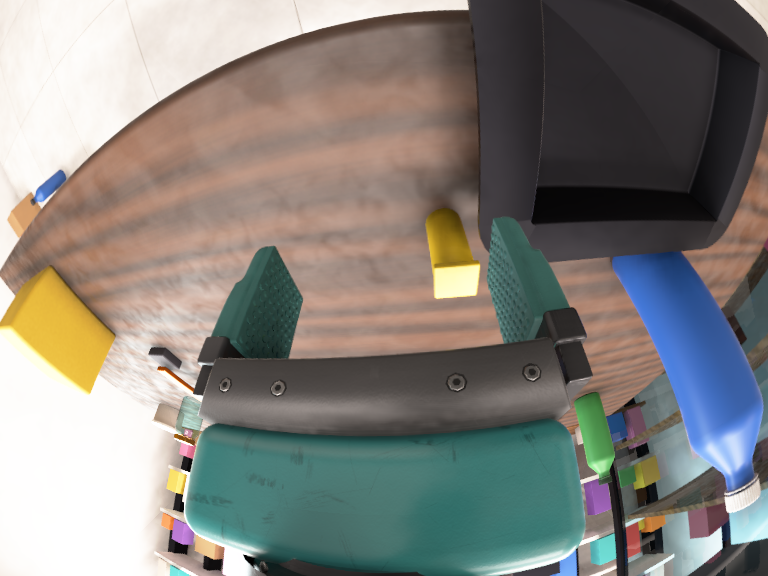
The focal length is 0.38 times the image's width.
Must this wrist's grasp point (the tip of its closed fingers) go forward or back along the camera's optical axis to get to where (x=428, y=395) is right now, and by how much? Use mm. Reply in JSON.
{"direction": "back", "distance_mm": 71}

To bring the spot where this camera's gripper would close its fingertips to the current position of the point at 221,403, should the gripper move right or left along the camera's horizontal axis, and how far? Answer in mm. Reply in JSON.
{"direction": "left", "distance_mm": 44}

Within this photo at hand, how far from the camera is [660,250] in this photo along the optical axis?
16.0cm

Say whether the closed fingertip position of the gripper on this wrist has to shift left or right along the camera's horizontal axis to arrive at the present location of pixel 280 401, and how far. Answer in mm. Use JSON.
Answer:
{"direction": "left", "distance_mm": 26}

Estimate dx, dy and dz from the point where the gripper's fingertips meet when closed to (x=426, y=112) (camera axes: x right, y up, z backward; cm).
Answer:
(2.6, 9.8, -2.5)

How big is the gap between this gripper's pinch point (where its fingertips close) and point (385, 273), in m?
0.129

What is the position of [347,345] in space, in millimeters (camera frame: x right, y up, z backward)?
(-45, -71, -352)

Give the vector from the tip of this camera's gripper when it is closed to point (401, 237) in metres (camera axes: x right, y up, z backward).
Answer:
(0.013, 0.029, -0.099)

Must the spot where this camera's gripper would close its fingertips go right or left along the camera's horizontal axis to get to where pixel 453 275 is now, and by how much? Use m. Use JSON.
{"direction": "right", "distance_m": 0.041}

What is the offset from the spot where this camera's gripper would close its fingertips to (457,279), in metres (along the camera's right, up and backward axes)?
(0.044, -0.007, -0.041)

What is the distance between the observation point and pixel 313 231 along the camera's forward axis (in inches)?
8.93

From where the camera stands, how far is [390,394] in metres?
0.061

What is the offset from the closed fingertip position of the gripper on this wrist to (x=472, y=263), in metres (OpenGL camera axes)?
(0.051, 0.003, -0.033)

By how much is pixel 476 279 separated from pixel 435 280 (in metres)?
0.026

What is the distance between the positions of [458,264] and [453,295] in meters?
0.026

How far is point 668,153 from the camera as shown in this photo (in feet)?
0.456

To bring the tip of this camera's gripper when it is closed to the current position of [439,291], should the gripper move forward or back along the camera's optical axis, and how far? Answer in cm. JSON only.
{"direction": "forward", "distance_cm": 4.9}

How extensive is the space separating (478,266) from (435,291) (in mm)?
32

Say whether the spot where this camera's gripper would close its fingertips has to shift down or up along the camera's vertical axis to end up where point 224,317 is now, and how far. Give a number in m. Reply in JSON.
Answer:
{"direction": "down", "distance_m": 0.023}

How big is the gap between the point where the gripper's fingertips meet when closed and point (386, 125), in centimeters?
9.7
